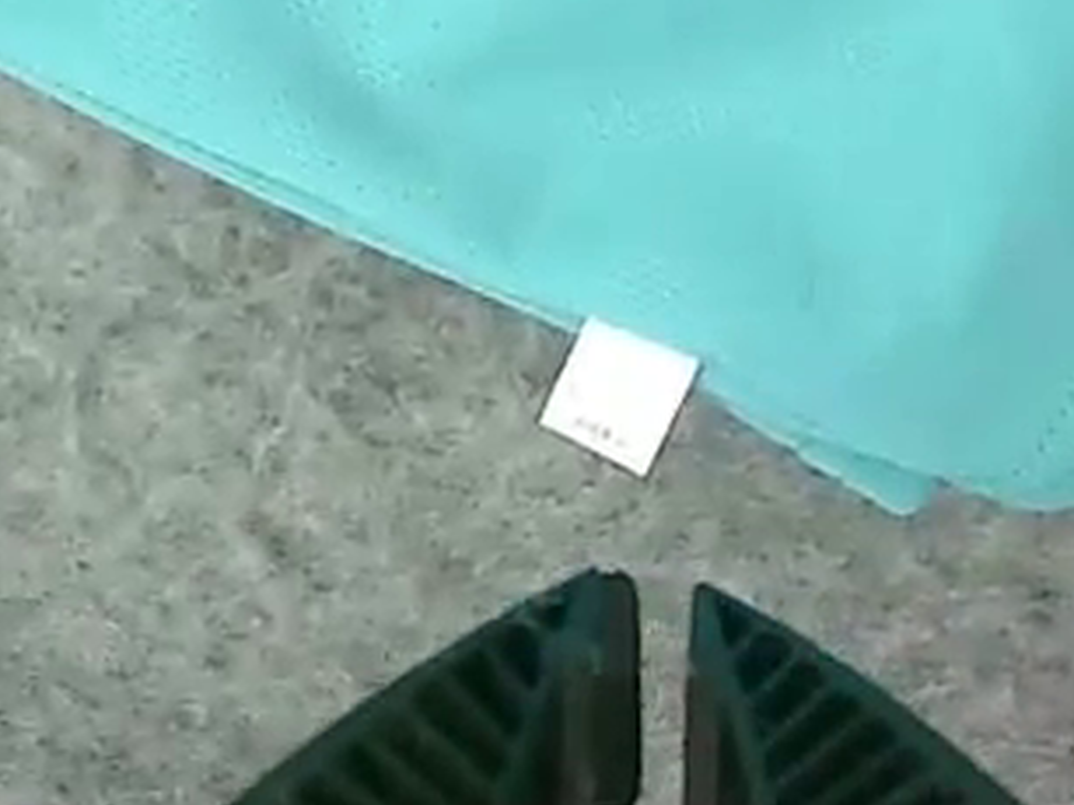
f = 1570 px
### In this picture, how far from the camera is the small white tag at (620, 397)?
Roughly 20.2 centimetres from the viewpoint.

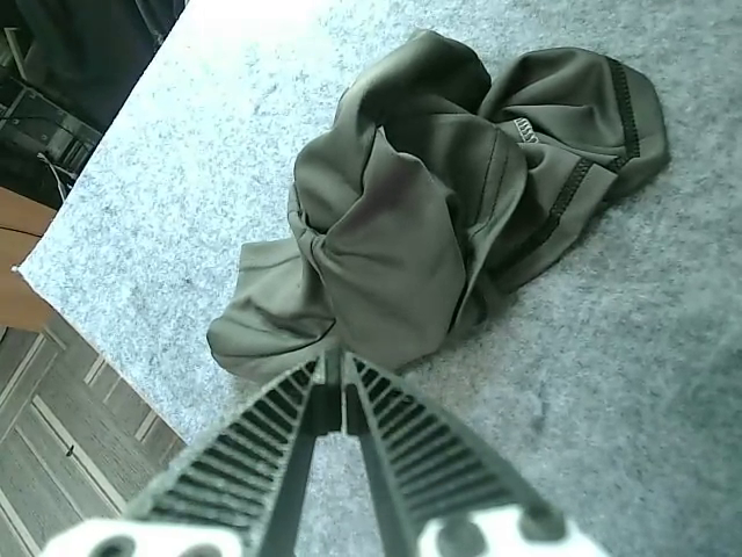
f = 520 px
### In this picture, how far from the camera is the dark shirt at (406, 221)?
Roughly 21.9 centimetres from the viewpoint.

